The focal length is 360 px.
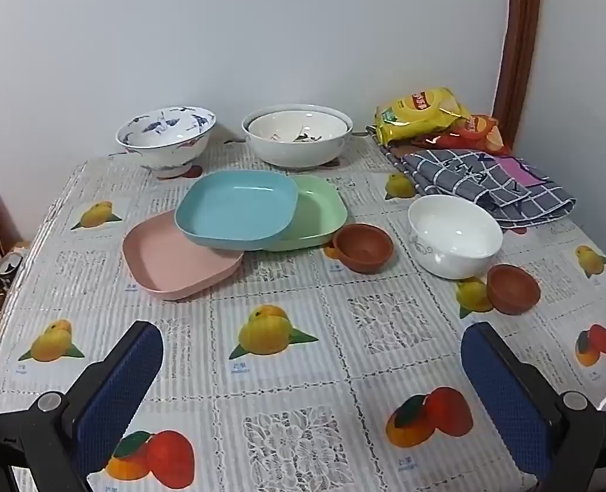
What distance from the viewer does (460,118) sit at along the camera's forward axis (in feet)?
1.977

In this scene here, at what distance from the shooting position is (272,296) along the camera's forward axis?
1.289ft

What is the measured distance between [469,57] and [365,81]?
0.890 ft

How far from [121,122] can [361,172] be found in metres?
0.483

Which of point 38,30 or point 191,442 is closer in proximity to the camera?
point 191,442

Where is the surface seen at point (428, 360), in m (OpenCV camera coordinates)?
(0.123, 0.114, 0.328)

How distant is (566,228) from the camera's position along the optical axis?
493 mm

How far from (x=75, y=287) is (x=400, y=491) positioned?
0.419 m

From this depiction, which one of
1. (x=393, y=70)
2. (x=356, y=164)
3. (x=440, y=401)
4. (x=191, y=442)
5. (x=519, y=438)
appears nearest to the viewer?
(x=519, y=438)

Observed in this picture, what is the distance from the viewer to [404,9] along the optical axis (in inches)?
23.53

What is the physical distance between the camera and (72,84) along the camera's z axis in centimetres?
55.4

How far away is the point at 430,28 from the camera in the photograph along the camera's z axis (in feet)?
2.069

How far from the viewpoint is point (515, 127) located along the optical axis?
754 millimetres

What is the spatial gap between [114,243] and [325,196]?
311 millimetres

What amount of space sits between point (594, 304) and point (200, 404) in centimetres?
49.3

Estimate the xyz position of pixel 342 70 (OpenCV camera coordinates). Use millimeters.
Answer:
(79, -355, 666)

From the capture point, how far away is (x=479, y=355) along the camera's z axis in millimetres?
95

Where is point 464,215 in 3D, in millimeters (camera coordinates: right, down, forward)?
(211, -38, 438)

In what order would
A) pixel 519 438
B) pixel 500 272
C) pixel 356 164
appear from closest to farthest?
pixel 519 438, pixel 500 272, pixel 356 164

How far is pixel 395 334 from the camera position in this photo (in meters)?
0.353

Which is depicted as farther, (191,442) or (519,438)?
(191,442)

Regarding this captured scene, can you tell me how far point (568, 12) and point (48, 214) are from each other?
109.0 cm

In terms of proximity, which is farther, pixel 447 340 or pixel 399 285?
pixel 399 285
